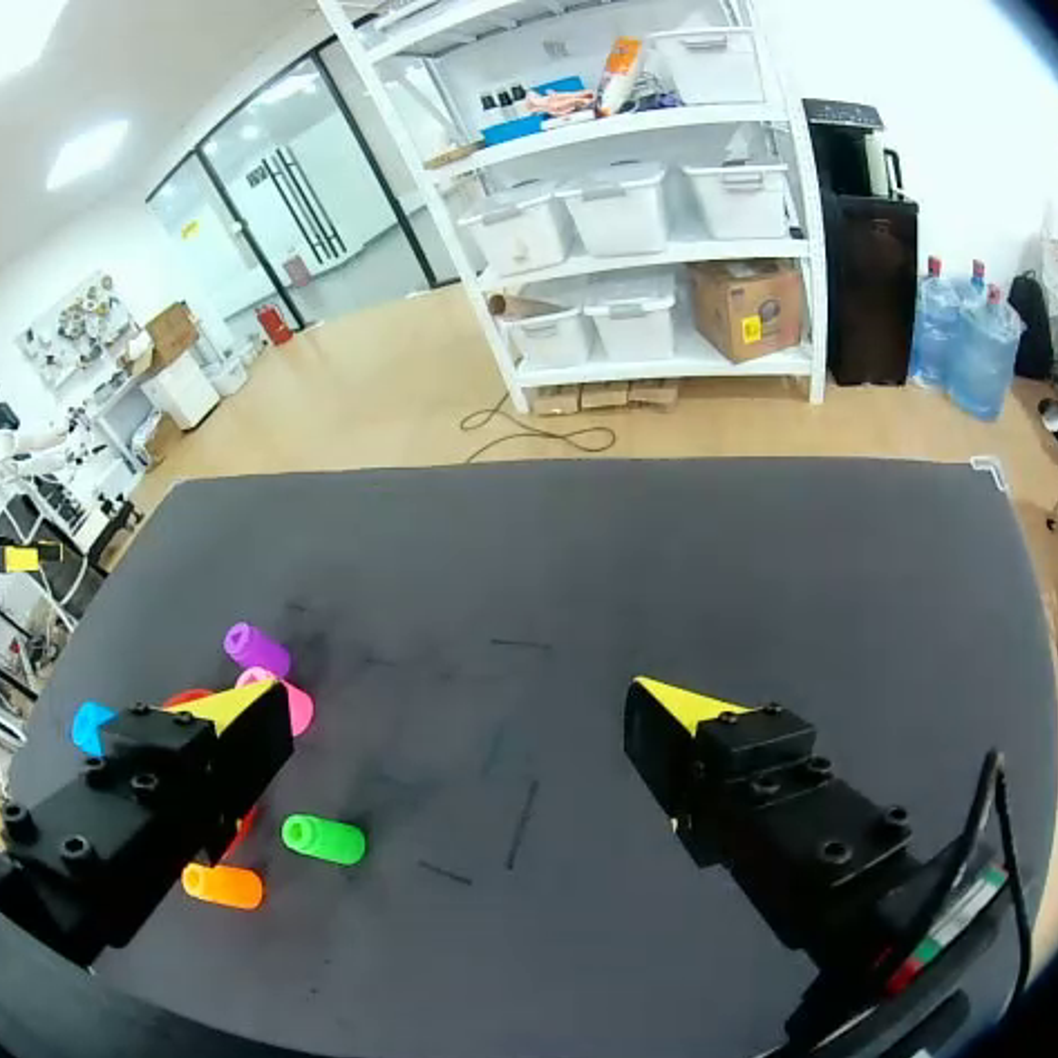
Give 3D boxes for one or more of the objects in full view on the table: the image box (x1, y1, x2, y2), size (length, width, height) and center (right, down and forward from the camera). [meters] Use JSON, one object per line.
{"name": "green plastic cup", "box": [282, 814, 367, 866], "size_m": [0.030, 0.025, 0.057], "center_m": [-0.113, 0.194, 0.223]}

